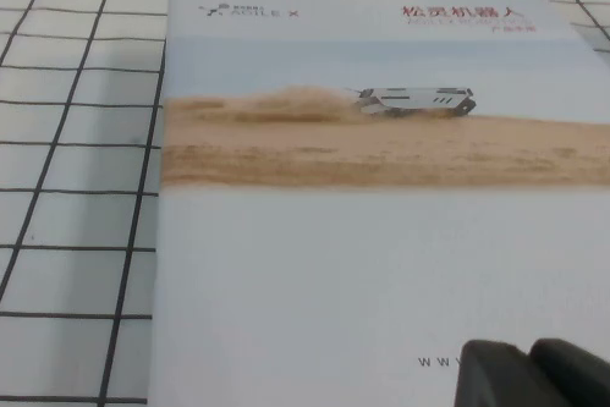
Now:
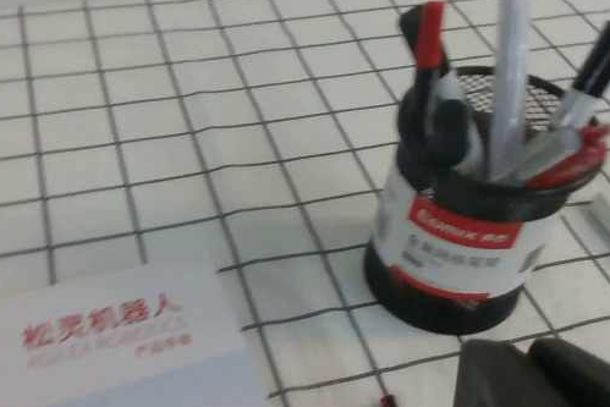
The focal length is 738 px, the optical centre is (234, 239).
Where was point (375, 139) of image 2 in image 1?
out of view
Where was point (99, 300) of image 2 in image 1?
[458, 3]
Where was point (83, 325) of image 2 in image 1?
[447, 12]
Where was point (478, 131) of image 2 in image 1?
out of view
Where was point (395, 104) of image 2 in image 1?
out of view
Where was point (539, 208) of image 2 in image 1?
out of view
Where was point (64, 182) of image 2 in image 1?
out of view
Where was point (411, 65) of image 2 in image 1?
out of view
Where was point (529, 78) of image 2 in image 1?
out of view
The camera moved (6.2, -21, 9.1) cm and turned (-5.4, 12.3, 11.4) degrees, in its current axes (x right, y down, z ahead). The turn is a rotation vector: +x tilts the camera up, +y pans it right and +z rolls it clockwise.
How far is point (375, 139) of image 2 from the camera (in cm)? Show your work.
Same point in image 1: out of view, so can't triangulate
Estimated depth ≈ 48.1 cm
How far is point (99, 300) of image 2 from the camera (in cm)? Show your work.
Same point in image 1: (458, 3)
Lens distortion: small
Corrected for the turn = (458, 3) rotated by (5.4, -12.3, -11.4) degrees = (242, -91)
Shift in y = -91 − 300 = -391 px
Pixels from centre = -91 − 239 = -330 px
Depth = (focal length × move down − pixels from centre × move ahead) / shift = (738 × (-21) − (-330) × 9.1) / (-391) = (-15498 − (-3003)) / (-391) = -12495 / (-391) = 32.0 cm
